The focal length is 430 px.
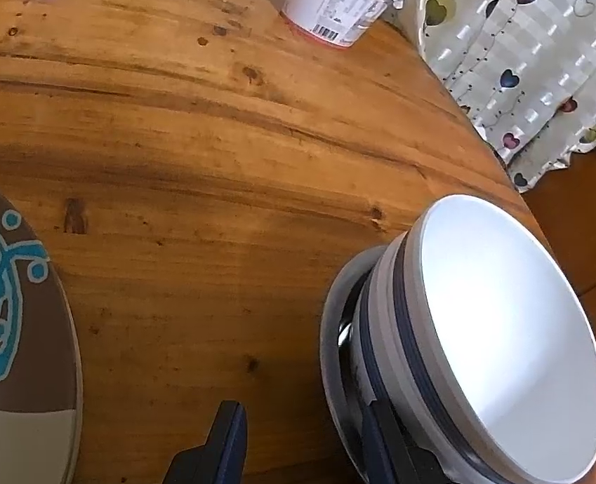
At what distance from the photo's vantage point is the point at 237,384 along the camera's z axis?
15.6 centimetres

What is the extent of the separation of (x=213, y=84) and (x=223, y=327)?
177 mm

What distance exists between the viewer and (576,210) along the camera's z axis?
0.926 m

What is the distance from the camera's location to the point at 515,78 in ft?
2.823

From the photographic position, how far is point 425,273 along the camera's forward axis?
0.400 feet

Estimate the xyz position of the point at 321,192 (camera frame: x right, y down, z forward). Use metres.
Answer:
(0.013, -0.029, 0.252)

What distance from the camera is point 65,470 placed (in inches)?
3.34

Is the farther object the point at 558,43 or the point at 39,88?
the point at 558,43

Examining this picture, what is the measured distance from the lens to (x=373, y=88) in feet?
1.326

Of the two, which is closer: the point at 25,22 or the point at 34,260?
the point at 34,260

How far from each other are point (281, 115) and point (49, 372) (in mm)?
230

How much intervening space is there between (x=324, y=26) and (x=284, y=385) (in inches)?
14.61

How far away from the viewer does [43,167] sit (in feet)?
0.556

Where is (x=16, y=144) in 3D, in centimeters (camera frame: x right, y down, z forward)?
(-13.1, -5.1, 16.9)

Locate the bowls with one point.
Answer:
(501, 345)

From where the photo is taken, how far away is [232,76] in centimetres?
28.9

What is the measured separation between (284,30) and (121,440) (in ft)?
1.280

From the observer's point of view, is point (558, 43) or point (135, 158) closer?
point (135, 158)
